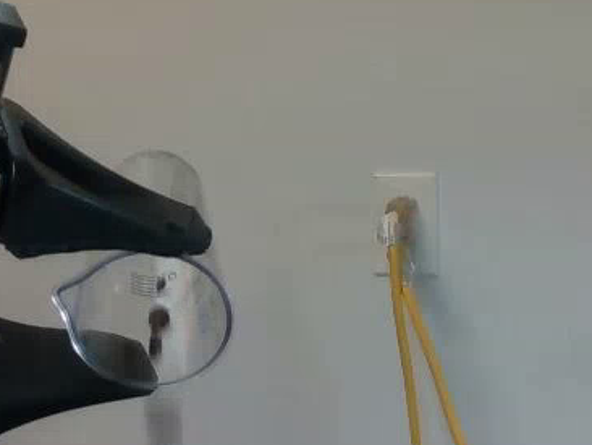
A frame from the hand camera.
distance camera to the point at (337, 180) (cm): 114.9
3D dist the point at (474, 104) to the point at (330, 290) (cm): 27.0
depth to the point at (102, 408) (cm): 127.2
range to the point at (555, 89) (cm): 107.9
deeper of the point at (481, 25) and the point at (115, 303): point at (481, 25)
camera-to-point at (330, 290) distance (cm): 116.9
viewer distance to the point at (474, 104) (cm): 110.0
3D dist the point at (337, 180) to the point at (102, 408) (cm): 43.4
